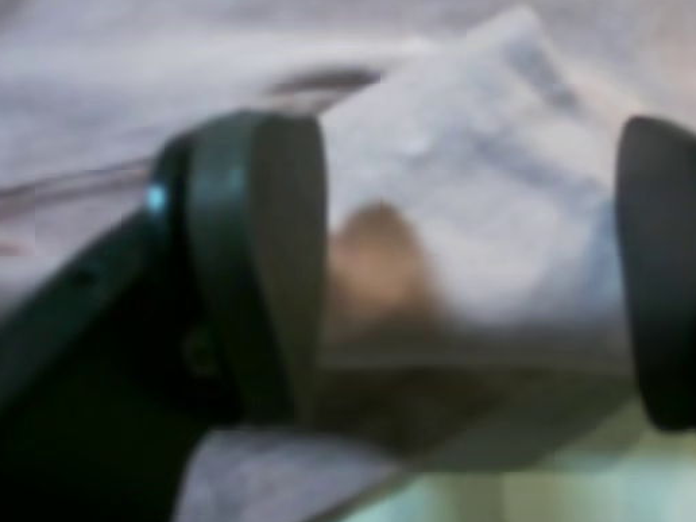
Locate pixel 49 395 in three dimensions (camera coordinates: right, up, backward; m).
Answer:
(-0.026, -0.012, -0.072)

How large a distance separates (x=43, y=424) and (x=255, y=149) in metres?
0.04

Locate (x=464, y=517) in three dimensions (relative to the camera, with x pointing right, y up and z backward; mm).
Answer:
(23, -50, -144)

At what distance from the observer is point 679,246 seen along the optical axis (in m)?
0.09

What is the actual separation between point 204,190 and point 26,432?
0.03 m

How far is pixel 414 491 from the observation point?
5.69 inches

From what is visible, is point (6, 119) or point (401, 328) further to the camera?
point (6, 119)

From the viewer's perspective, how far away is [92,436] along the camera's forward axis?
0.08m

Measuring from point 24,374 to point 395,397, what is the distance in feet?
0.28

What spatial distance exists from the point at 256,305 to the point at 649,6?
118 millimetres

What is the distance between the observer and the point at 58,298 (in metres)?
0.08

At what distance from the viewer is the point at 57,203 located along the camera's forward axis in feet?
0.51

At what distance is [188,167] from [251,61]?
75 mm

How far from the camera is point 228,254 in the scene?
8.5cm

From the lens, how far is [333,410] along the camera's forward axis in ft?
0.48

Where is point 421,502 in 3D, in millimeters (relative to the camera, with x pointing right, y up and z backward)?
(15, -46, -144)

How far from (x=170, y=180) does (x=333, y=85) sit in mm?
75

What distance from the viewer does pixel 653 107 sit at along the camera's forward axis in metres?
0.15

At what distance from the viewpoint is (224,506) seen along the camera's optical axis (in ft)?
0.47
